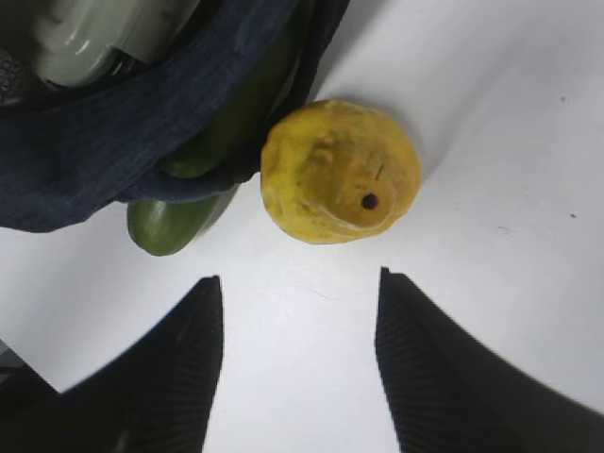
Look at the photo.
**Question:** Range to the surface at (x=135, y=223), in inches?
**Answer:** Looks like 9.7 inches.

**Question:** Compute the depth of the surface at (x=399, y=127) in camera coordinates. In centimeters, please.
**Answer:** I'd say 23.5 centimeters.

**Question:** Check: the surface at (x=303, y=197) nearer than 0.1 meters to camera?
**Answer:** No.

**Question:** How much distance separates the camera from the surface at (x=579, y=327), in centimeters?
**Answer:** The camera is 24.1 centimeters from the surface at (x=579, y=327).

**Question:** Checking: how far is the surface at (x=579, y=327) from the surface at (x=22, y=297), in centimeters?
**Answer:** Just about 32.7 centimeters.

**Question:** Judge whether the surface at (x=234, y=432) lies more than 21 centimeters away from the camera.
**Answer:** Yes.

